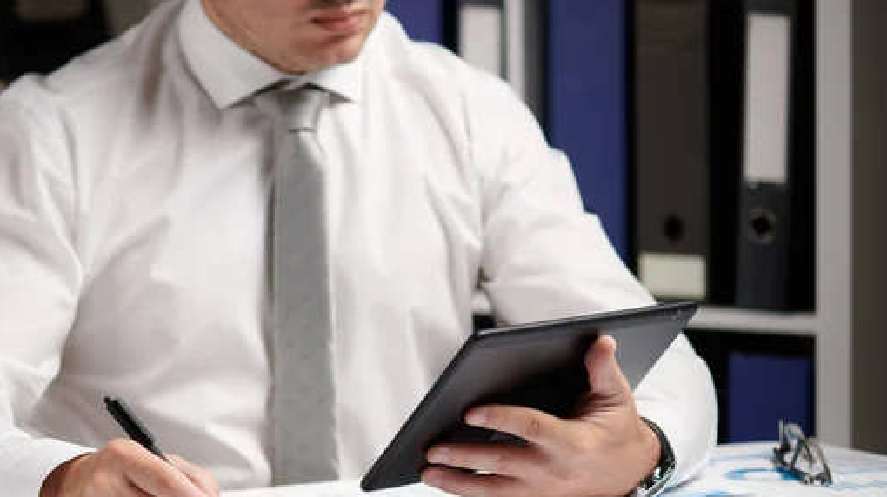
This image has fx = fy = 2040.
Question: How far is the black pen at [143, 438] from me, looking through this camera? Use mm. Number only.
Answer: 1367

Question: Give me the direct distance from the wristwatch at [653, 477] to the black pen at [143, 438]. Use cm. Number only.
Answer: 37.2

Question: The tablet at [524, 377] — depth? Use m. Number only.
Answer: 1.370

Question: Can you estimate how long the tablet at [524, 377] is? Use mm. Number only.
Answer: 255

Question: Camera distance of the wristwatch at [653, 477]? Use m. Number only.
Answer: 1.467

